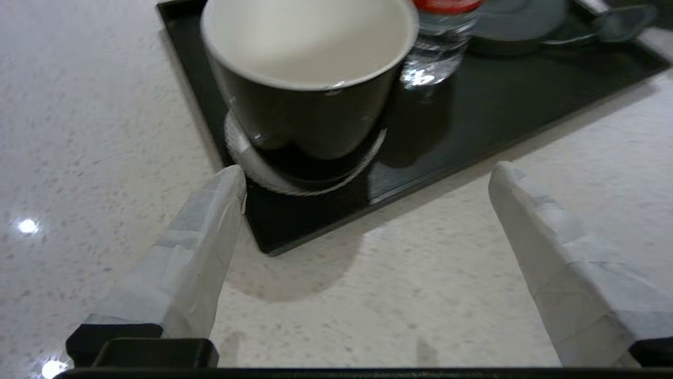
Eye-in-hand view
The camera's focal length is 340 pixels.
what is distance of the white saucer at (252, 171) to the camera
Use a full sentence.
The camera depth at the white saucer at (252, 171) is 8.2in.
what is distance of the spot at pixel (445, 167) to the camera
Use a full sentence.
The camera depth at the spot at pixel (445, 167) is 9.2in.
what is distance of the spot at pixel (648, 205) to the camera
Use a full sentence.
The camera depth at the spot at pixel (648, 205) is 9.0in.
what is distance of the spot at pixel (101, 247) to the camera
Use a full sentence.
The camera depth at the spot at pixel (101, 247) is 8.0in.
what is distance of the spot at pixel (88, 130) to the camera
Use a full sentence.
The camera depth at the spot at pixel (88, 130) is 9.8in.
